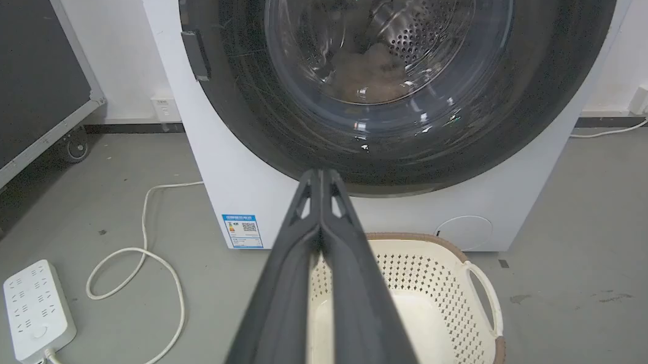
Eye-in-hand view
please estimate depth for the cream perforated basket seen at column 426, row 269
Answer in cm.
Roughly 55.7 centimetres
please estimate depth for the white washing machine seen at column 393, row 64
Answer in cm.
Roughly 43.6 centimetres
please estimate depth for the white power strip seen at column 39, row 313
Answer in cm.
Roughly 57.0 centimetres
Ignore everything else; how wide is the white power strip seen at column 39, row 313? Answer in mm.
Roughly 110 millimetres
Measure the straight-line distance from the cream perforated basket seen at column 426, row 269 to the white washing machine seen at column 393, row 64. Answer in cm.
Roughly 37.6 centimetres
